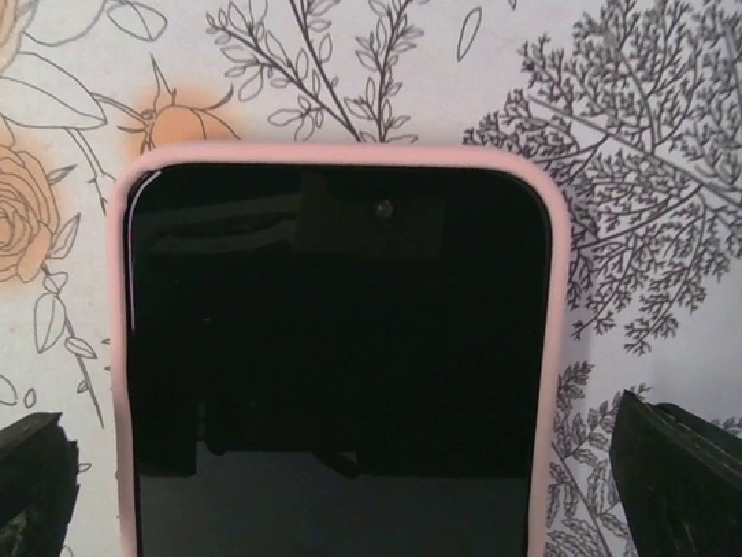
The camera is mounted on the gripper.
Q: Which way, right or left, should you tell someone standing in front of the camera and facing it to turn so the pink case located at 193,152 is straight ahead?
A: Right.
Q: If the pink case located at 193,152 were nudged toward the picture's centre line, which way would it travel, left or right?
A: Right.
